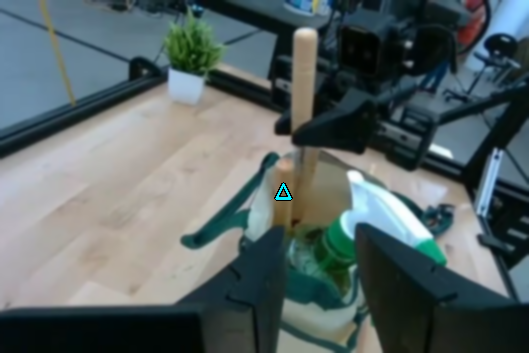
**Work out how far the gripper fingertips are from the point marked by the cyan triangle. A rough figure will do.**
The point marked by the cyan triangle is 0.16 m away.

